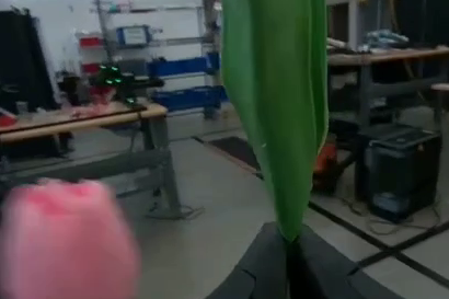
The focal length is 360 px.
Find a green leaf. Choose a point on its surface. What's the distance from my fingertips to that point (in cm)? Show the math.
Where the fingertips would meet: at (291, 243), depth ~ 11.0 cm
Green leaf: at (274, 36), depth ~ 8.4 cm
Forward = object depth - fingertip depth = 8.4 - 11.0 = -2.6 cm
Right of the fingertips ~ -0.6 cm
Down from the fingertips ~ -5.3 cm
Straight-line distance = sqrt(forward**2 + right**2 + down**2) = sqrt((-2.6)**2 + (-0.6)**2 + (-5.3)**2) = 5.9 cm
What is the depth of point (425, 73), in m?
4.234
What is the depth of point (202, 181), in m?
3.443
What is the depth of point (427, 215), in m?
2.593
